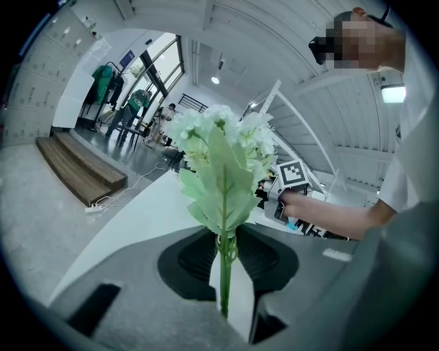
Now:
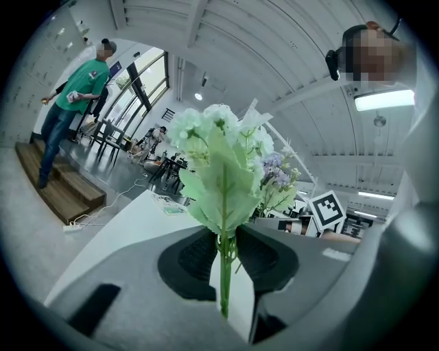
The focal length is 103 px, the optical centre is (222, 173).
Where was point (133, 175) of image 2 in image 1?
[153, 159]
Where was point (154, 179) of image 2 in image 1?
[173, 163]
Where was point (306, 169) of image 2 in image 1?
[328, 159]
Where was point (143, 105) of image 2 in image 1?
[159, 92]
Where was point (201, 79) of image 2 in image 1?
[217, 62]
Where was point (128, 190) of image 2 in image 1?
[149, 172]
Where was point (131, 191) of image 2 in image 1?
[152, 174]
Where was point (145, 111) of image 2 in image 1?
[162, 97]
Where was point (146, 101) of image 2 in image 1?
[162, 87]
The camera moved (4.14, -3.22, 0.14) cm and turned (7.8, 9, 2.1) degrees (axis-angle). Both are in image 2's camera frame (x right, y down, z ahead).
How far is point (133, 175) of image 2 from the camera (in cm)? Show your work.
Match in image 1: (153, 159)
Lens distortion: too large to triangulate
Estimated depth ≈ 190.8 cm
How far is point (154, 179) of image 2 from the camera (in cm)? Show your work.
Match in image 1: (173, 163)
Lens distortion: too large to triangulate
Estimated depth ≈ 236.0 cm
